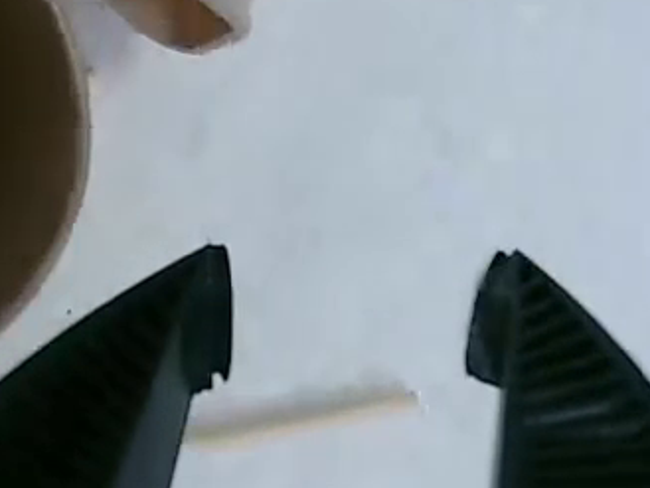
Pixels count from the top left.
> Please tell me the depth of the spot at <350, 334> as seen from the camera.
8.9 inches
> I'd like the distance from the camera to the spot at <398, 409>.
9.2 inches
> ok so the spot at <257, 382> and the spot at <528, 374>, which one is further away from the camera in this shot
the spot at <257, 382>
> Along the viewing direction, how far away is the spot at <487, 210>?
9.1 inches
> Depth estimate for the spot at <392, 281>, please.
8.9 inches
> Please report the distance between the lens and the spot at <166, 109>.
8.1 inches
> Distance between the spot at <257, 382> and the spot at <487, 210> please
2.8 inches
